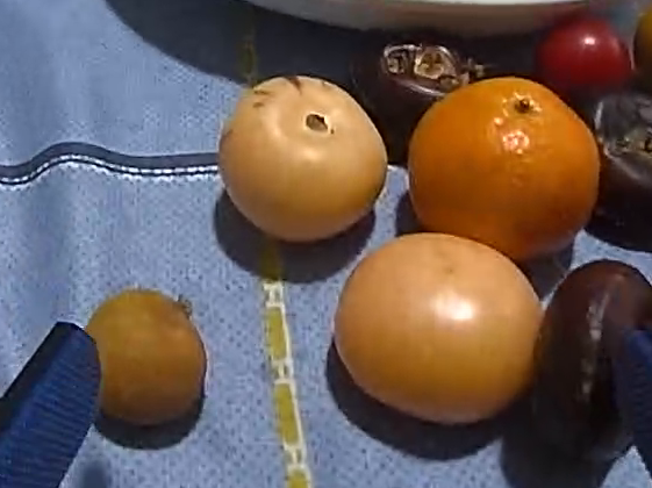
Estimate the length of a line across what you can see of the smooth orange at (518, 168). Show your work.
True size ≈ 4.6 cm
Edge pixels: (415, 132), (596, 196)
Size in pixels = √((596 − 415)² + (196 − 132)²) = 192 px
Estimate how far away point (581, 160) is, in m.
0.16
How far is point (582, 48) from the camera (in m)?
0.21
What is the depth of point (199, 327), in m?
0.16
